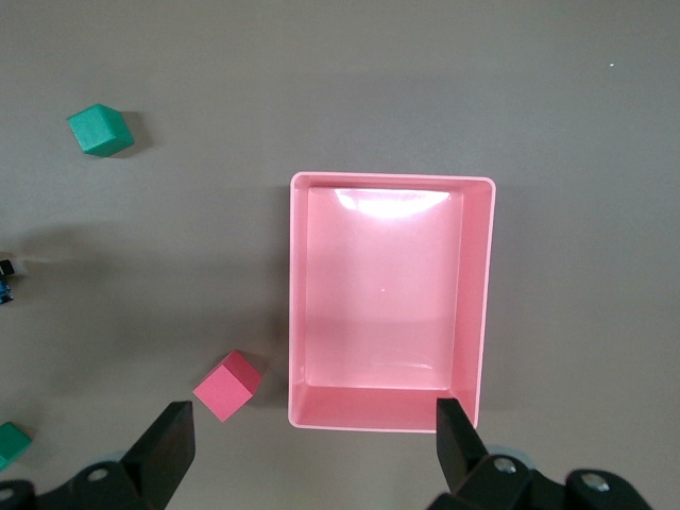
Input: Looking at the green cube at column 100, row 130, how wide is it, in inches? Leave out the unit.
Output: 2.6
